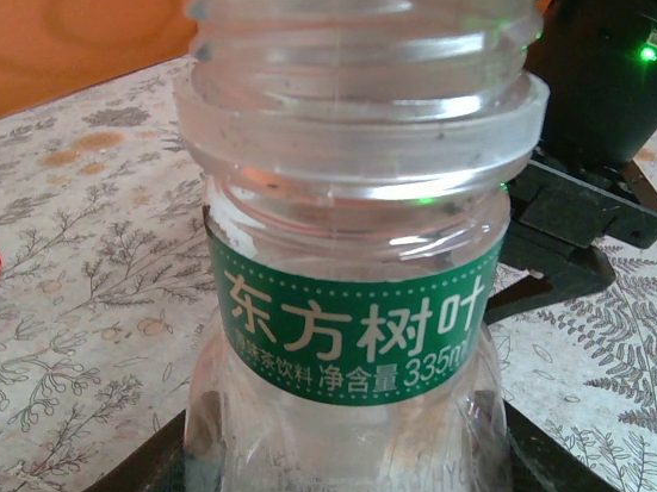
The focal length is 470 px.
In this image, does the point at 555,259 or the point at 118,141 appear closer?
the point at 555,259

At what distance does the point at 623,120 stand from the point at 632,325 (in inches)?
4.99

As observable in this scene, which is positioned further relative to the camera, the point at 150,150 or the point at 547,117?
the point at 150,150

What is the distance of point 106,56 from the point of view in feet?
1.968

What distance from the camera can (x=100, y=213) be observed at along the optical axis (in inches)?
12.26

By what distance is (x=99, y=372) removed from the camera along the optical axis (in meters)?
0.203

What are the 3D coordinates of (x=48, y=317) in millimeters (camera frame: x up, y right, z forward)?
(-35, -138, 231)

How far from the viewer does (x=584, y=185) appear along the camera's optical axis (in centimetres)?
14.3

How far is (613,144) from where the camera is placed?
15.9 centimetres

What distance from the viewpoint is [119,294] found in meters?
0.245

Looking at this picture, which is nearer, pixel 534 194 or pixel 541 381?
pixel 534 194

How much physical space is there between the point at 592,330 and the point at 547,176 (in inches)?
4.84

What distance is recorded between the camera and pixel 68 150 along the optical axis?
0.392 m

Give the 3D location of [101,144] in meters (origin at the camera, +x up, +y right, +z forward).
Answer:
(0.087, -0.194, 0.403)

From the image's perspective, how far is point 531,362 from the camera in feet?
0.689

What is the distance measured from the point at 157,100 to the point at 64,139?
118 millimetres

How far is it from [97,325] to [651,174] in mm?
418
